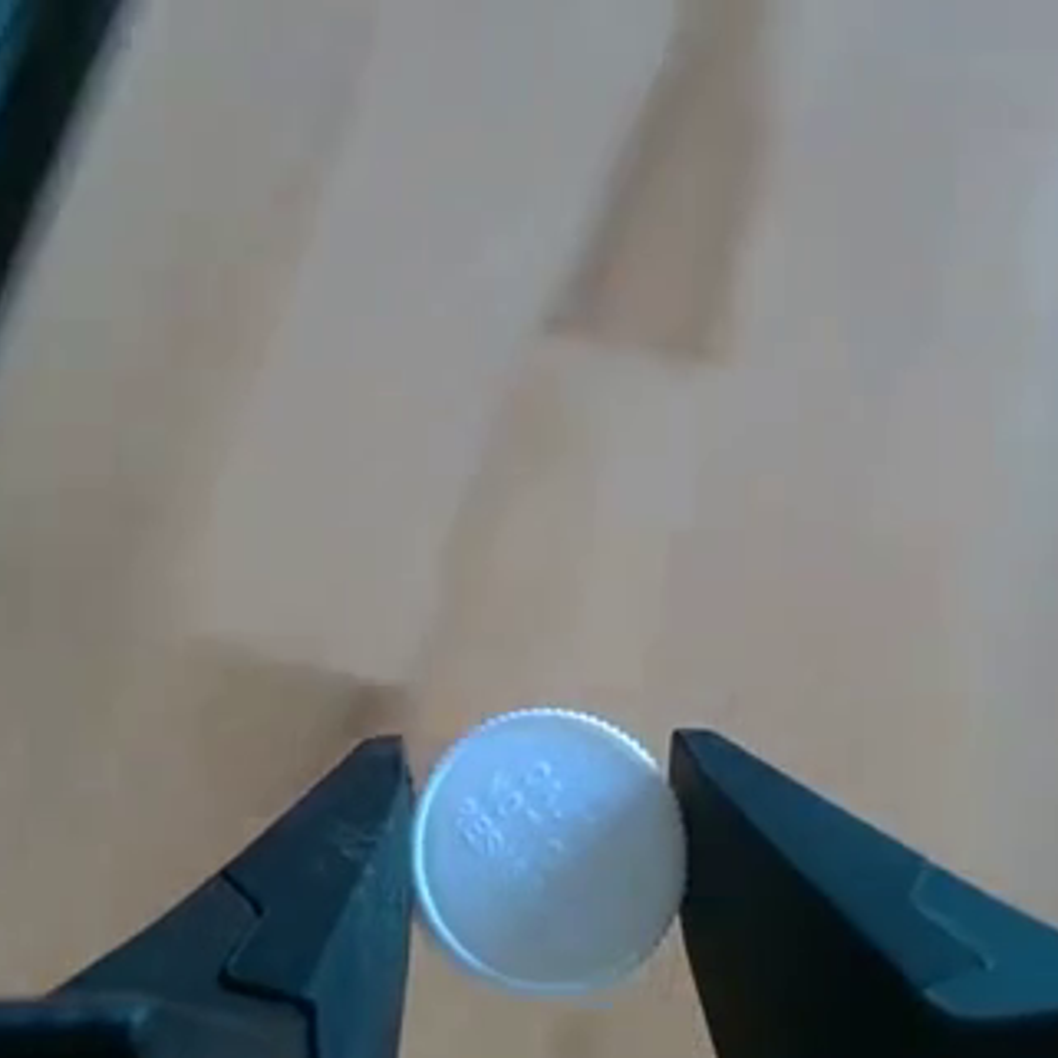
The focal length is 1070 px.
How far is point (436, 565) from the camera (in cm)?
18.4
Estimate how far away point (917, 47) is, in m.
0.203
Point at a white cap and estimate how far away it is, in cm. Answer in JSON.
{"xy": [548, 828], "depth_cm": 10.1}
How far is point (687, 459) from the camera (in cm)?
18.6
